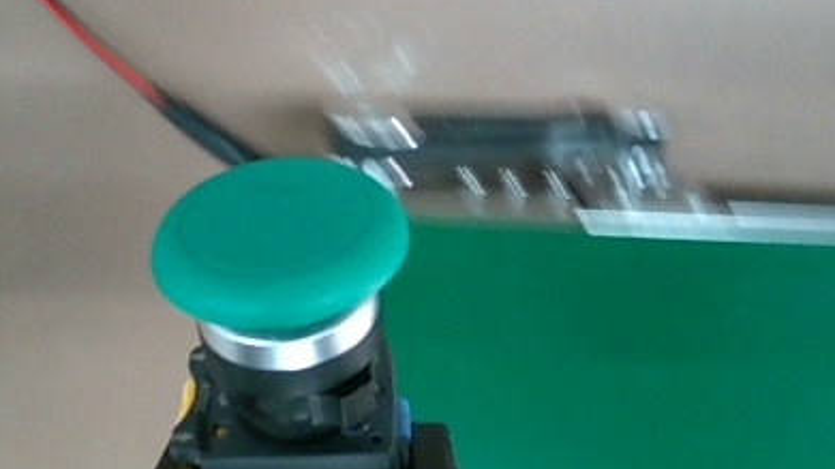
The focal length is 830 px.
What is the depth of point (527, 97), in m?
0.325
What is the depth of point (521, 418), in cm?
28.9
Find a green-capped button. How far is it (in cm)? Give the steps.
Position in the image: (279, 245)
Endpoints: (160, 285), (399, 205)
Apparent size = sqrt((399 - 160)^2 + (285 - 205)^2) = 252 px
Physical size: about 4.0 cm
Depth = focal length * physical size / apparent size = 830 * 4.0 / 252 = 13.2 cm
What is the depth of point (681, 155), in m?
0.338
